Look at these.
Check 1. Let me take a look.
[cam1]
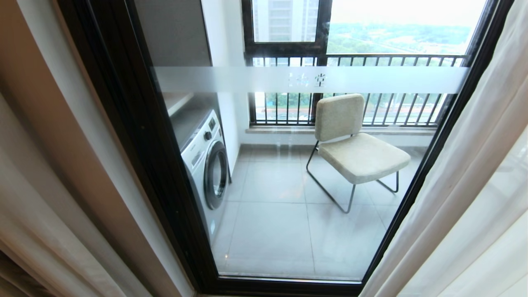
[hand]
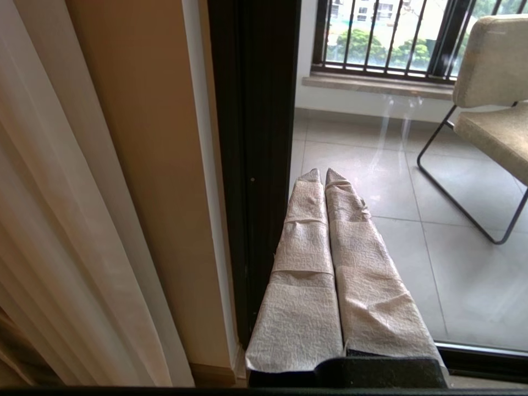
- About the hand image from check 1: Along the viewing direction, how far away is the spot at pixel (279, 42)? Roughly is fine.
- About 49 cm
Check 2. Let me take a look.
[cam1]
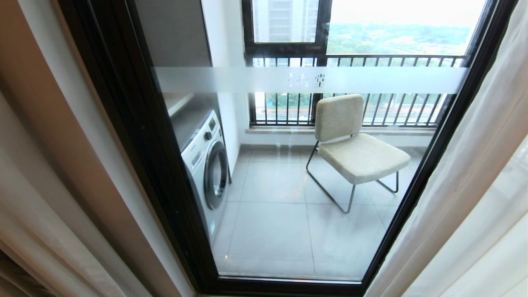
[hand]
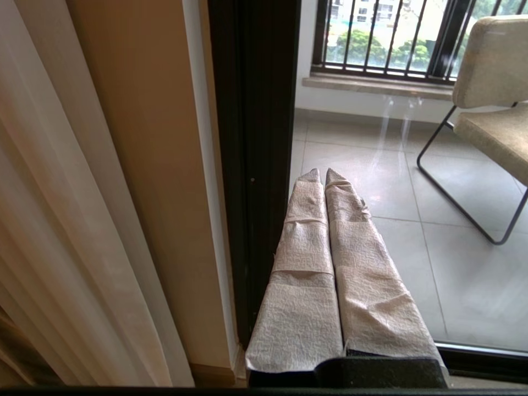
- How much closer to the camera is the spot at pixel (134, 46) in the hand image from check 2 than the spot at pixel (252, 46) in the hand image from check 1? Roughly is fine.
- 7 cm
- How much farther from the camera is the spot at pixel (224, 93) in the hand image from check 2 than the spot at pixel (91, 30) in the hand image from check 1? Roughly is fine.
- 9 cm
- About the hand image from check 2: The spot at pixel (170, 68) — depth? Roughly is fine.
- About 42 cm
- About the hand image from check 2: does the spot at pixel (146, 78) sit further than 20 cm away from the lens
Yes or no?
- Yes
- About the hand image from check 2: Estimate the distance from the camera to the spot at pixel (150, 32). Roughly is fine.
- About 40 cm
